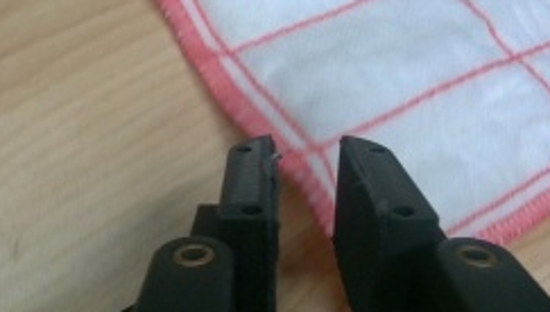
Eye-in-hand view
Question: Is pixel (333, 170) at less than 200 mm from the camera? Yes or no?
Answer: Yes.

Question: What's the range from the camera to pixel (494, 145) in millimeters?
Answer: Depth: 155 mm.

Question: What is the distance between pixel (164, 23) and pixel (12, 188), measured point to point in millimeters?
Answer: It comes to 69 mm.

Question: Is pixel (59, 41) less than 300 mm out from the lens? Yes or no?
Answer: Yes.

